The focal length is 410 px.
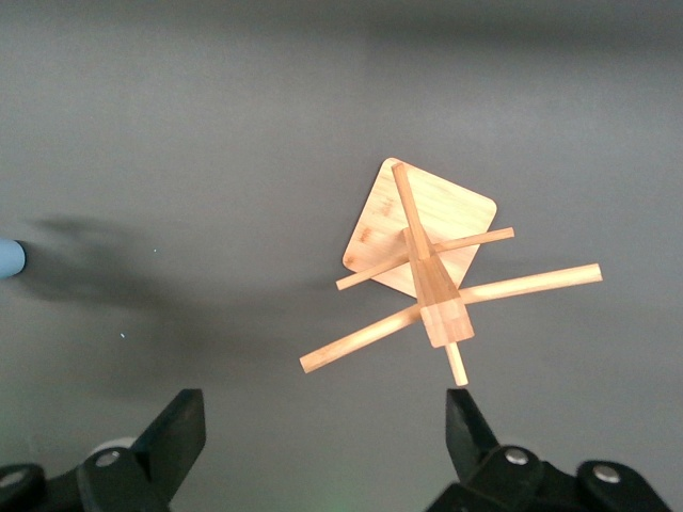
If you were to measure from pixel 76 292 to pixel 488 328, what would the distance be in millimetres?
621

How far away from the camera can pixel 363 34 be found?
0.53m

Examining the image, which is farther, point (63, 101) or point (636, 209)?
point (63, 101)

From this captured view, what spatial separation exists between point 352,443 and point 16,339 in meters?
0.56

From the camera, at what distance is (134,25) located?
552 millimetres

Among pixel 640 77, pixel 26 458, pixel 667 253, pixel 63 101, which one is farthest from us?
pixel 26 458

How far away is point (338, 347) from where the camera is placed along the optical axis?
25.1 cm

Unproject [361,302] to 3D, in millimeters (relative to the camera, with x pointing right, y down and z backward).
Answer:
(24, 64, -589)

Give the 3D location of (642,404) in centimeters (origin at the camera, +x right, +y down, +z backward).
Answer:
(42.0, 20.7, -57.5)

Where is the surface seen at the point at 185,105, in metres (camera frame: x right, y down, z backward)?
(-0.219, -0.210, -0.565)

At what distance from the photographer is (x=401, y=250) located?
1.826ft

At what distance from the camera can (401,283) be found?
0.56 meters

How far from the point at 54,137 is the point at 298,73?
1.208 feet

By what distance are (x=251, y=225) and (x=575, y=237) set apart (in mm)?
440

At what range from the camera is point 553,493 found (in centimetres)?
9.8

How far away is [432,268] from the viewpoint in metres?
0.31

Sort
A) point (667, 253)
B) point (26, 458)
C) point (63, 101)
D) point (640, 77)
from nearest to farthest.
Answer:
point (640, 77) → point (667, 253) → point (63, 101) → point (26, 458)

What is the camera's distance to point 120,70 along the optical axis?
565 millimetres

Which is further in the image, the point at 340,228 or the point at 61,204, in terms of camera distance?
the point at 61,204

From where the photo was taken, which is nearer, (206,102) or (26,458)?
(206,102)

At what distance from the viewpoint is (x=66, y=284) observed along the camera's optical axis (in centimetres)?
63.3

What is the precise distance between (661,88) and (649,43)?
0.06 m

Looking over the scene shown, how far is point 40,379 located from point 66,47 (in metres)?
0.51
